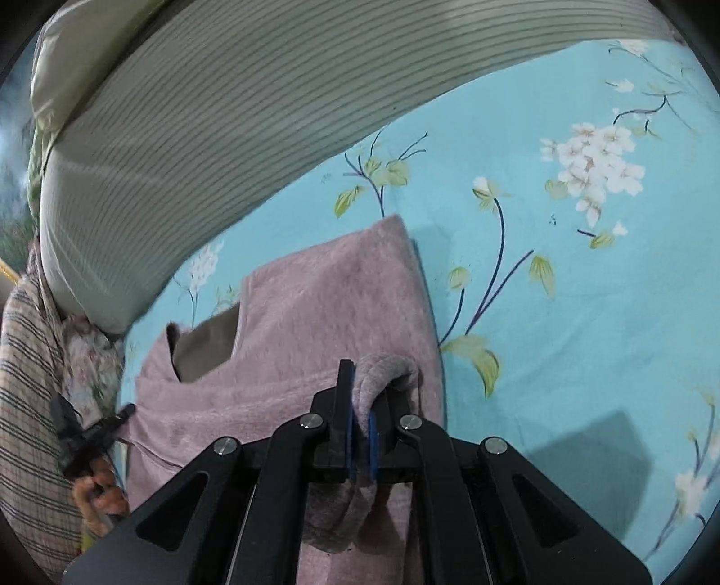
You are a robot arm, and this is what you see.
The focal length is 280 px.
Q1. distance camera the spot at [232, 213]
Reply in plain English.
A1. That's 29.5 centimetres.

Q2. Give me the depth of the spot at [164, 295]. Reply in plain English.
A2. Approximately 36.3 centimetres.

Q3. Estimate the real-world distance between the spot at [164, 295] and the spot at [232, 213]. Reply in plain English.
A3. Estimated: 19.9 centimetres.

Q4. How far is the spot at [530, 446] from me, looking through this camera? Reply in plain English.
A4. Approximately 7.4 centimetres.

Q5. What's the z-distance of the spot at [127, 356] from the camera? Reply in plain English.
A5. I'd estimate 45.0 centimetres.

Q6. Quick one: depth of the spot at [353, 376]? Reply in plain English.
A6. The depth is 10.5 centimetres.

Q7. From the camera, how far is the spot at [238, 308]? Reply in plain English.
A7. Close to 21.0 centimetres.

